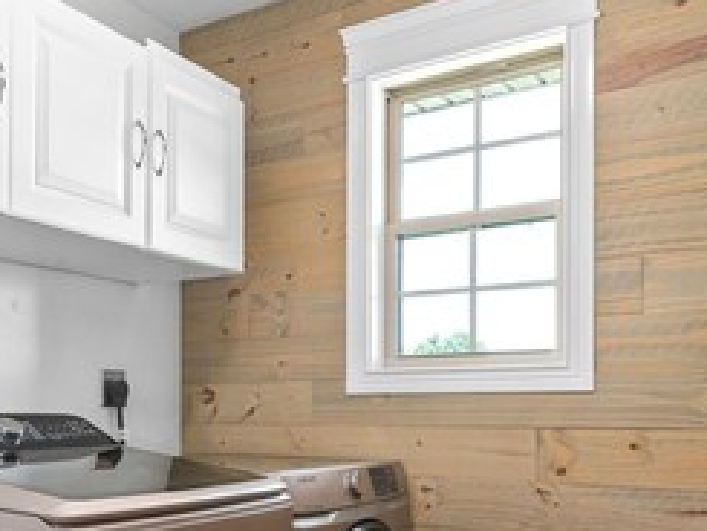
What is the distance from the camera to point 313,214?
9.27 feet

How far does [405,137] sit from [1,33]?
4.41 feet

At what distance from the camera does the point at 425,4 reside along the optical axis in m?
2.76

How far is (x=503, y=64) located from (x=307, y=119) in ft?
2.04

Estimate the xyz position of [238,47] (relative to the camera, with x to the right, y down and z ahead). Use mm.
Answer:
(-423, -744, 3058)

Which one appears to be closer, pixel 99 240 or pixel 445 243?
pixel 99 240

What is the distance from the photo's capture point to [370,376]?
2627mm

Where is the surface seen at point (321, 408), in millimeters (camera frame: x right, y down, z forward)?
(-109, 470, 2696)

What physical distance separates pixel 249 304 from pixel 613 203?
46.0 inches

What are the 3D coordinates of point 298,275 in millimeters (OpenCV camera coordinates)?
(-193, 44, 2812)

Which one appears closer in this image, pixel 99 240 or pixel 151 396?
pixel 99 240

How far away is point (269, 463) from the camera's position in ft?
7.01

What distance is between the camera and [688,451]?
220 cm

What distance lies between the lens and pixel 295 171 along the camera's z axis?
2.87 meters

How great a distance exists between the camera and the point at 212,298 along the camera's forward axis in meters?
2.96

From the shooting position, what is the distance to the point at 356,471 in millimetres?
2146

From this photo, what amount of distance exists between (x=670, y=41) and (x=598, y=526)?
1265 millimetres

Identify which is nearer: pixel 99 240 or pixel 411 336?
pixel 99 240

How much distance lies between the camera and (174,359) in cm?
298

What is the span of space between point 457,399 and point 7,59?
5.00ft

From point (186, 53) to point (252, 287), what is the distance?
0.94 m
